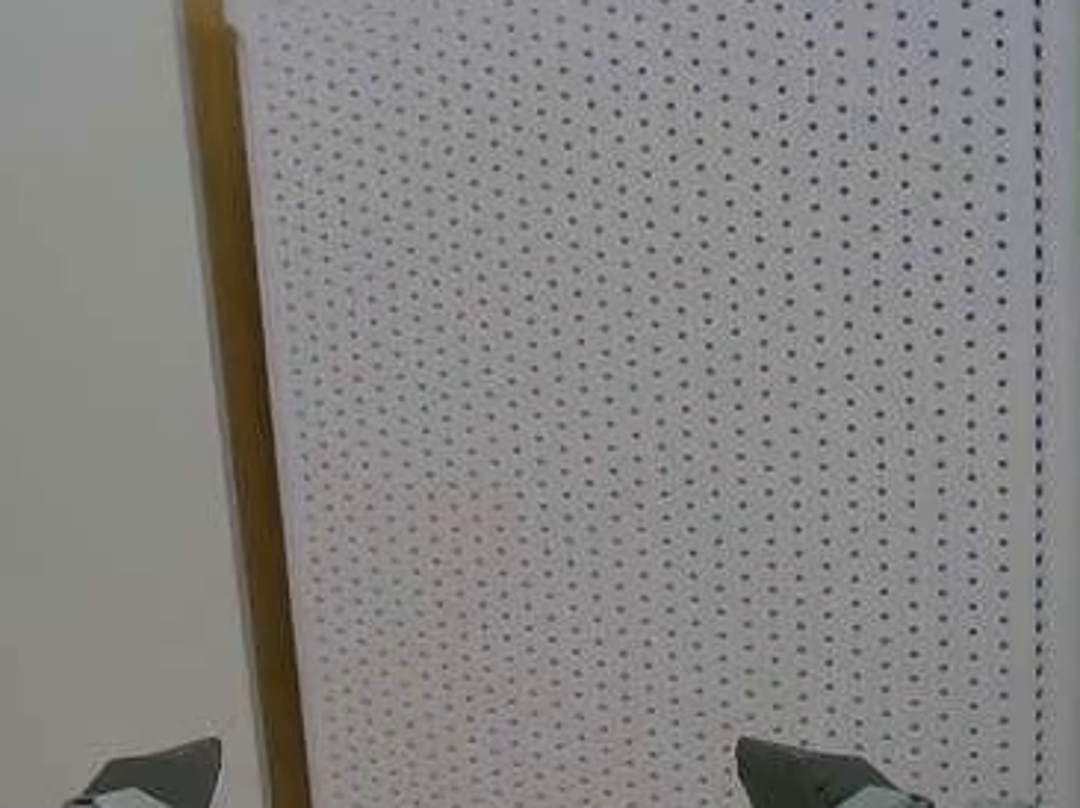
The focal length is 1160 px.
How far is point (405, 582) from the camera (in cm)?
86.4
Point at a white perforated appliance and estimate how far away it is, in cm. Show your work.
Location: (665, 119)
Opposite edges: (268, 320), (1079, 312)
Apparent size = √((1079 − 268)² + (320 − 312)²) = 811 px
Actual size ≈ 53.6 cm
Distance from the camera = focal length × actual size / apparent size = 1160 × 53.6 / 811 = 76.7 cm
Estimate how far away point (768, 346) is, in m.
0.725
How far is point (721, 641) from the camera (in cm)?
77.1
